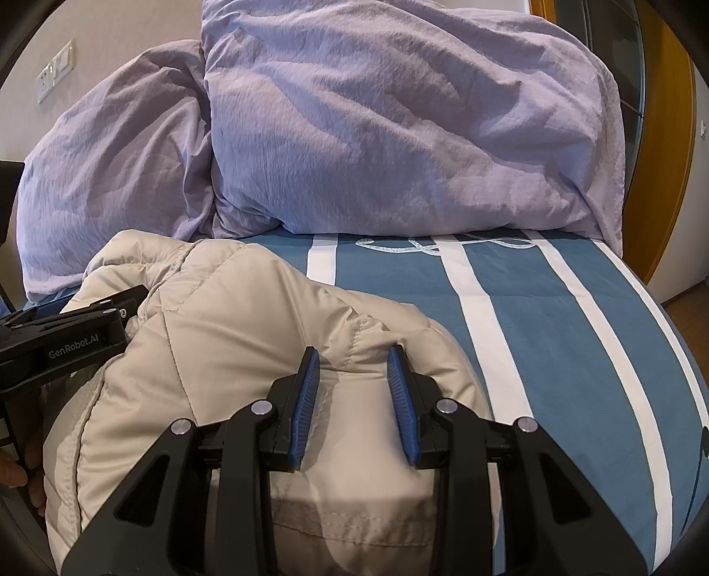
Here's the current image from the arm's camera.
Give the depth of the surface at (x=342, y=280) relative to the camera. (in cm)
approx. 24.8cm
I want to know how far the surface at (x=494, y=257) is from the camera. (in cm)
approx. 26.0cm
The surface at (x=315, y=343) and the jacket at (x=231, y=336): distance, in cm?
approx. 3.8cm
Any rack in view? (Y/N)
N
